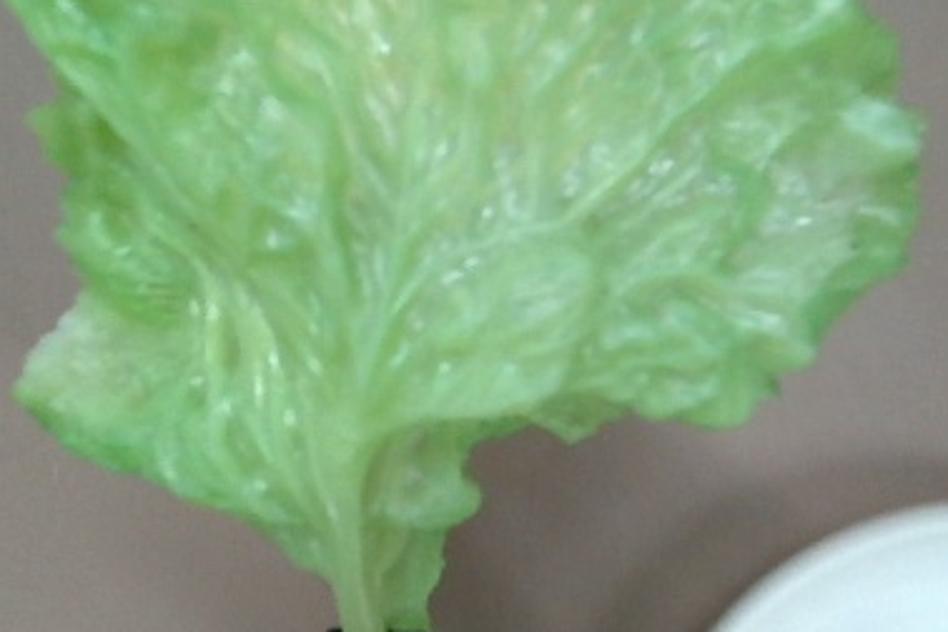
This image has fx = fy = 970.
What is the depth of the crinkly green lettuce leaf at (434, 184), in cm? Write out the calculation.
True size ~ 12.4 cm
Edges: (64, 222), (917, 135)
Size in the image = sqrt((917 - 64)**2 + (222 - 135)**2) = 857 px
Distance from the camera = focal length * true size / size in the image = 970 * 12.4 / 857 = 14.0 cm
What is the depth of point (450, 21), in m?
0.137
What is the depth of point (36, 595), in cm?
31.7
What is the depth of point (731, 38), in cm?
13.8
